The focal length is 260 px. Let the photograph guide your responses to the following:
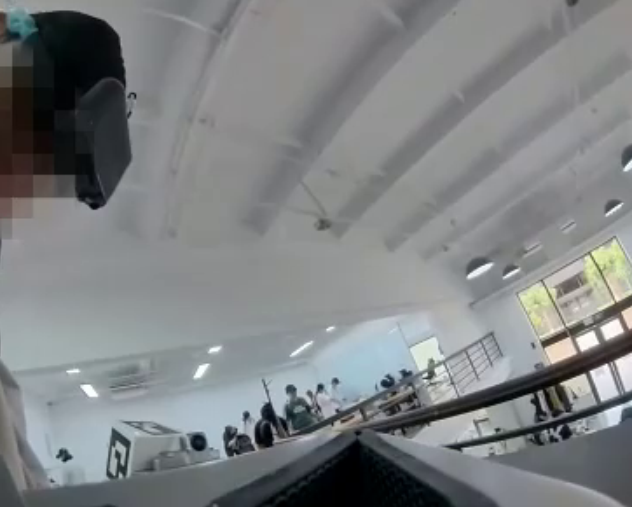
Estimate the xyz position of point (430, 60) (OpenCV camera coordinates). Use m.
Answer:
(1.101, -2.093, 2.400)

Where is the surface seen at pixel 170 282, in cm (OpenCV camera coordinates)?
(-156.3, 26.3, 272.1)

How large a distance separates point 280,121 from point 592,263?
7.756 meters

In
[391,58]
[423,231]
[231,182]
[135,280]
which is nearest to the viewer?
[391,58]

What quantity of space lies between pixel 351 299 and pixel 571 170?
5320mm

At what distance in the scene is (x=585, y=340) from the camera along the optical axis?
4.435 metres

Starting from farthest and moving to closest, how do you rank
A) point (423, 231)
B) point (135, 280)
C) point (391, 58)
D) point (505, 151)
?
1. point (423, 231)
2. point (505, 151)
3. point (135, 280)
4. point (391, 58)

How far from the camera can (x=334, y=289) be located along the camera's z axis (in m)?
4.014

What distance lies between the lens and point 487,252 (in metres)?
6.228

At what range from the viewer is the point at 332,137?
105.18 inches

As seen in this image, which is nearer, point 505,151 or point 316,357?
point 505,151

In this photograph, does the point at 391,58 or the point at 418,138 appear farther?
the point at 418,138

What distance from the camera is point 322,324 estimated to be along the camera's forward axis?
3637 mm

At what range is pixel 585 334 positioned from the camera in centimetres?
446.2

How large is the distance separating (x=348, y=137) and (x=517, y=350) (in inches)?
256.40

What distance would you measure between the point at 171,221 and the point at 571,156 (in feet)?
21.321

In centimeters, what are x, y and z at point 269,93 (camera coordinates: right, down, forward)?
(-44.8, -145.9, 233.5)

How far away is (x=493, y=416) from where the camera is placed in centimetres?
477.4

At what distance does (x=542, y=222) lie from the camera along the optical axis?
201.08 inches

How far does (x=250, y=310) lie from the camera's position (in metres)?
3.065

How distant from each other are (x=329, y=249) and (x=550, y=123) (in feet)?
13.663

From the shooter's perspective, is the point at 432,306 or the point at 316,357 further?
the point at 316,357

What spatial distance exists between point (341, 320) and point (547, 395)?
5906 mm
